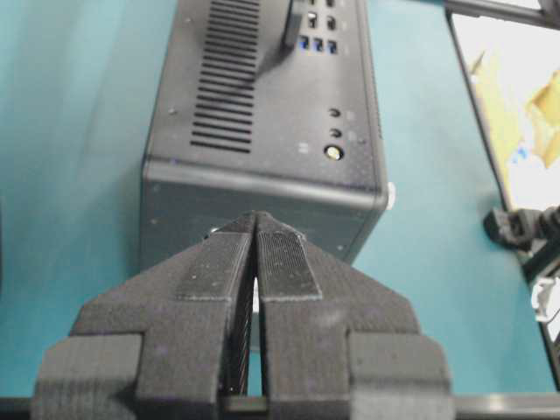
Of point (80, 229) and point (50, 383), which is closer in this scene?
point (50, 383)

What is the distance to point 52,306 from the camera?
1.292 ft

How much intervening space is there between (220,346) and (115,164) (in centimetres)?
42.0

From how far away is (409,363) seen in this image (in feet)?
0.251

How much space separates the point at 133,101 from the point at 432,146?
0.307 metres

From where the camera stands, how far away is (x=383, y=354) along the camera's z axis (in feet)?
0.256

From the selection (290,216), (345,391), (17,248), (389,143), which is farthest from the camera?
(389,143)

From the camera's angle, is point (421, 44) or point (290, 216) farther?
point (421, 44)

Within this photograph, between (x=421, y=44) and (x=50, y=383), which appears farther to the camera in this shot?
(x=421, y=44)

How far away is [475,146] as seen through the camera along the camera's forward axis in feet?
1.959

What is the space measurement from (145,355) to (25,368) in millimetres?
332

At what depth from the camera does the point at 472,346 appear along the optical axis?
45.1 centimetres

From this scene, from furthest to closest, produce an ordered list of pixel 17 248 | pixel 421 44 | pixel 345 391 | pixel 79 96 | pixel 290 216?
pixel 421 44, pixel 79 96, pixel 17 248, pixel 290 216, pixel 345 391

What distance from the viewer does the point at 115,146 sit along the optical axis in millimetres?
489

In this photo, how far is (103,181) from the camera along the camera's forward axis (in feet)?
1.524

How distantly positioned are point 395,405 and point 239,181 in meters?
0.193

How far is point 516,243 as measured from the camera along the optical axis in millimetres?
515

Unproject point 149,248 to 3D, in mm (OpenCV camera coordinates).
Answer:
(-65, 23, 299)

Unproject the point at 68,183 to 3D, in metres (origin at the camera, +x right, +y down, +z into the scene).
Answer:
(-0.165, -0.019, 0.456)

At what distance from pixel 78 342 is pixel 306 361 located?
3.3 cm

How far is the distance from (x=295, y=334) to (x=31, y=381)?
336mm

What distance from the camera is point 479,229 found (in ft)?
1.733

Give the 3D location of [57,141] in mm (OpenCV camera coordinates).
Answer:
(-182, -56, 478)
